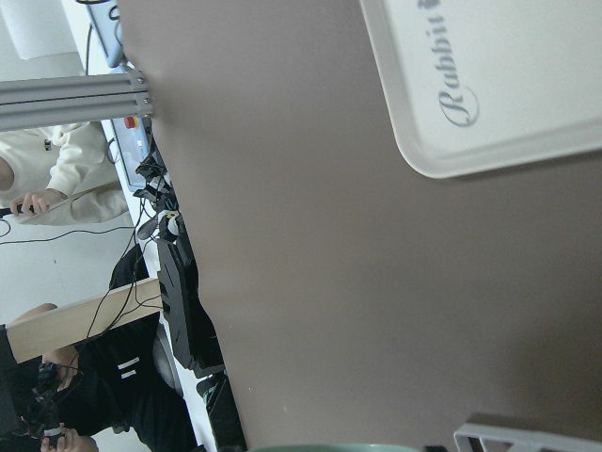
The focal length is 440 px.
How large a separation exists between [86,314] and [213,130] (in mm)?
830

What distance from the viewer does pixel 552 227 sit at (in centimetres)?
26.8

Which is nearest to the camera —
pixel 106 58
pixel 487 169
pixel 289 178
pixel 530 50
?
pixel 530 50

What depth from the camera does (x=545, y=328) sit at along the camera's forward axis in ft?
0.946

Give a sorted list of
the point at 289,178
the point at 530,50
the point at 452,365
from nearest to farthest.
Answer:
the point at 530,50 → the point at 452,365 → the point at 289,178

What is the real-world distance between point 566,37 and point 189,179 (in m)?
0.542

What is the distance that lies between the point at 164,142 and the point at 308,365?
426 millimetres

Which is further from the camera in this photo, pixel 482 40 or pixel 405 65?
pixel 405 65

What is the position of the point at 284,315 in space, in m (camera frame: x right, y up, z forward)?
(-0.022, -0.111, 0.556)

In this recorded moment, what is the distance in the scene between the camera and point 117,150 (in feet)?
4.170

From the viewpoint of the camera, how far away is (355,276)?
0.428 m

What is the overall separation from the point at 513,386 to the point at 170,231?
2.306 feet

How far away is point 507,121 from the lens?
0.893ft

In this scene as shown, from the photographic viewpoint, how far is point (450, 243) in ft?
1.085

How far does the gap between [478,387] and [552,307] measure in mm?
100

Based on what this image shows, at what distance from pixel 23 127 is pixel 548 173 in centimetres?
64.5

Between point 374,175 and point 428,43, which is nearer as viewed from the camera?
point 428,43

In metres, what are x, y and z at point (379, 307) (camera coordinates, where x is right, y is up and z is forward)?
(0.073, -0.074, 0.411)

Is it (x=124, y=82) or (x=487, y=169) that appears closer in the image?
(x=487, y=169)

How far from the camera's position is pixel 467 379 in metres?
0.351

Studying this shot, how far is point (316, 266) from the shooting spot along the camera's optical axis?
1.556 ft

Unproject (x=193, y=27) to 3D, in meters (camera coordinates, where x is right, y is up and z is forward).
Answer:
(-0.134, 0.250, 0.544)

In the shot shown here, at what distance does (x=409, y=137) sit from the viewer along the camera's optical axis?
1.080ft
